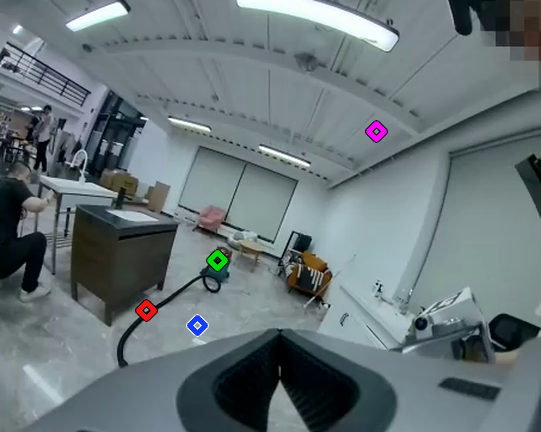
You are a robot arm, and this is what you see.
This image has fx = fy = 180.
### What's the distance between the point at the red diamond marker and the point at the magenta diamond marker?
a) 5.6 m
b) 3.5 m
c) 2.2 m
b

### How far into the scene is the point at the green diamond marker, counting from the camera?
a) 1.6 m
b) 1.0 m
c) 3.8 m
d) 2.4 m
d

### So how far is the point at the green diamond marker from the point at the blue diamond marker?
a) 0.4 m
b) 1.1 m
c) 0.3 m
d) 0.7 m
b

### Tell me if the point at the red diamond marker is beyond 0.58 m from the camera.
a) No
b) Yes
b

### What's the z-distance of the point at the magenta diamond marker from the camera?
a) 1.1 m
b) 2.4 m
b

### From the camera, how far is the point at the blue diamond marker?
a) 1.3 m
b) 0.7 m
a

